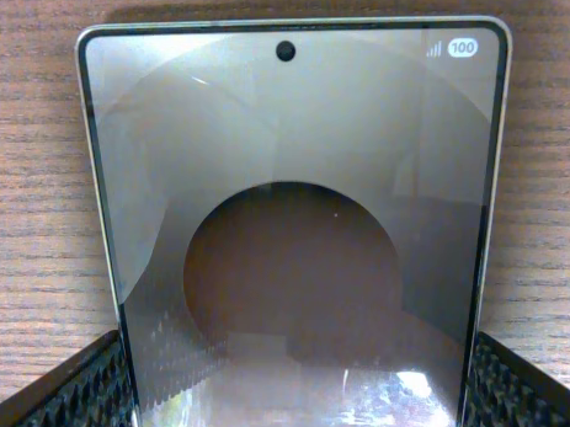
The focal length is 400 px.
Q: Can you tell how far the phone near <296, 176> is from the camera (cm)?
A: 8 centimeters.
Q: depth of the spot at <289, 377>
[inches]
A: 4 inches.
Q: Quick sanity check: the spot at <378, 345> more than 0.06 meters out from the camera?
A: Yes.
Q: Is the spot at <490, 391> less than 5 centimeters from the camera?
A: No.
